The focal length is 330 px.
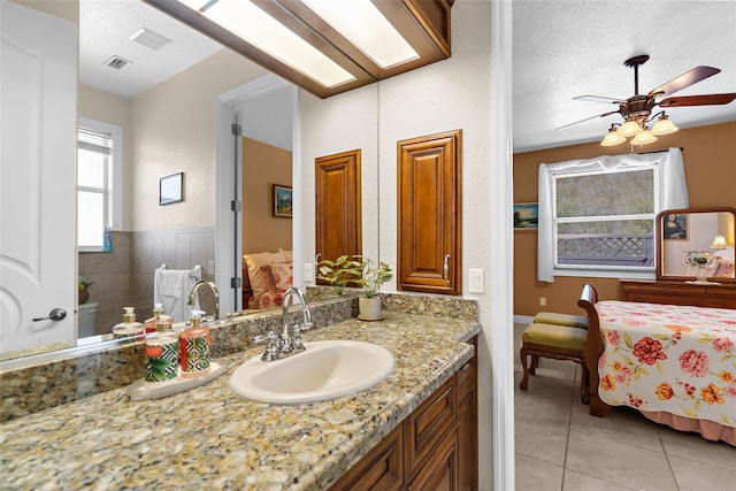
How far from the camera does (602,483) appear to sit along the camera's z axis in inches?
68.6

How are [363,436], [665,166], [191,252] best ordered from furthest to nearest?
[665,166], [191,252], [363,436]

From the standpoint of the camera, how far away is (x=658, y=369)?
7.17 ft

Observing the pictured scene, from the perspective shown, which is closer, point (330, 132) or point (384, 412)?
point (384, 412)

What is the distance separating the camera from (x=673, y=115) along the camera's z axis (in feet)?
12.0

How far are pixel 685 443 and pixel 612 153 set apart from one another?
371cm

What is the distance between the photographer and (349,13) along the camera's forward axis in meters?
1.39

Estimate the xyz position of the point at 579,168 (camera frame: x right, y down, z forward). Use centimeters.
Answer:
(296, -108, 466)

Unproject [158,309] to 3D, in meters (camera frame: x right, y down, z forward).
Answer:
(-0.58, 0.18, 0.93)

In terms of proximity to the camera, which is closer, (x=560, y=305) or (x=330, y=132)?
(x=330, y=132)

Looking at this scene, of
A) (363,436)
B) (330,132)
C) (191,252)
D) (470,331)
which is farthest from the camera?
(330,132)

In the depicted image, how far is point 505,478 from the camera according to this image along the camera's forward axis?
1.47m

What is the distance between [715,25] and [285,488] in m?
3.50

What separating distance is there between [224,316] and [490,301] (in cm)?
110

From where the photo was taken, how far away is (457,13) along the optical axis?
1.58m

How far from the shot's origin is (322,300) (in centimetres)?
157

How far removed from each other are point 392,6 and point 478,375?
1.59 m

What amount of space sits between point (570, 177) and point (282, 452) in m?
5.35

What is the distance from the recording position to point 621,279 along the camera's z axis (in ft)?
14.3

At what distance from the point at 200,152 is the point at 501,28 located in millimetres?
1365

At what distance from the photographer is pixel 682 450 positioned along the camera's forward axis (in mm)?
2010

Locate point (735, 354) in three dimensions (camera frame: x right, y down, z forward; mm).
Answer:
(2205, 656, 1996)

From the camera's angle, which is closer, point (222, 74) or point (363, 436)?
point (363, 436)
